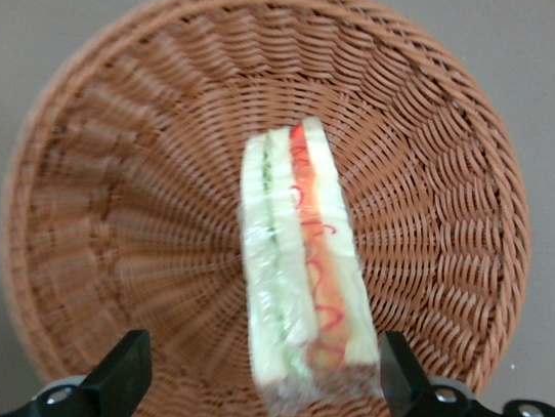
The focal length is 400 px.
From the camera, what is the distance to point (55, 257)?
0.799 feet

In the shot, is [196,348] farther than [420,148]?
Yes

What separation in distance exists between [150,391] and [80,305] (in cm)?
7.0

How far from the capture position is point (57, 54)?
26.8cm

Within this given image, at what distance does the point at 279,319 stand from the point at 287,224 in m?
0.041

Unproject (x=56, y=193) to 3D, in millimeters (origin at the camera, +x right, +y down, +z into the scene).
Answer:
(-127, -9, 236)

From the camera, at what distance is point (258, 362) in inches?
6.23

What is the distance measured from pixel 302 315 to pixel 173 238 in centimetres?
13.5

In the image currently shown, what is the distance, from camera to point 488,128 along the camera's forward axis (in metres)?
0.205

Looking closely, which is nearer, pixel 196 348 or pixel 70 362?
pixel 70 362

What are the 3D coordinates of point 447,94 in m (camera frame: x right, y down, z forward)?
(0.091, -0.061, 0.207)

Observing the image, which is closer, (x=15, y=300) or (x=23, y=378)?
(x=15, y=300)

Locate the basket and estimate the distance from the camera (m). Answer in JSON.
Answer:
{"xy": [123, 164], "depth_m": 0.258}

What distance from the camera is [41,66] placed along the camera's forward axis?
26.9cm

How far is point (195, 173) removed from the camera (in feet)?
0.854

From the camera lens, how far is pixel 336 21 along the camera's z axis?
208 mm

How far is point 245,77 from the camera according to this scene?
0.248 metres

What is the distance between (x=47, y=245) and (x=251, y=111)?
145 mm

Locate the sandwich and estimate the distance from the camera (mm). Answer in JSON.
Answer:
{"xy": [298, 278], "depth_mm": 165}
